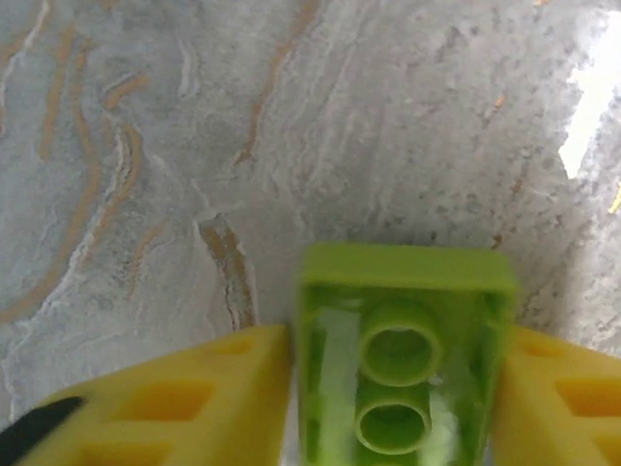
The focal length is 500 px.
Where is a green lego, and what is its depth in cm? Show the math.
Pixel: (402, 327)
Opposite edges: (298, 354), (500, 361)
Size in pixels = √((500 − 298)² + (361 − 354)²) = 202 px
Actual size ≈ 3.2 cm
Distance from the camera = focal length × actual size / size in pixels = 500 × 3.2 / 202 = 7.9 cm
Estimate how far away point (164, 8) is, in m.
0.070
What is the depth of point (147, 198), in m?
0.081
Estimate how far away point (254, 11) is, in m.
0.070
